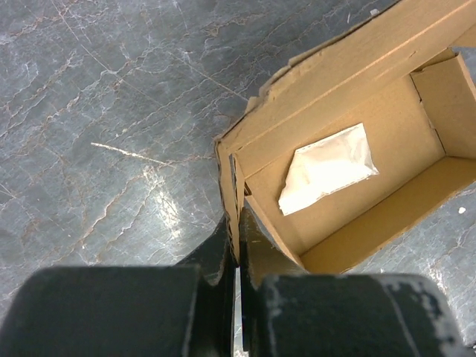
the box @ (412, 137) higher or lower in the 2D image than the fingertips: Higher
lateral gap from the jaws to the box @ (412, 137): Right by 15.6 centimetres
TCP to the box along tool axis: 11.4 centimetres
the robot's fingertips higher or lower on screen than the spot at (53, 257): Higher
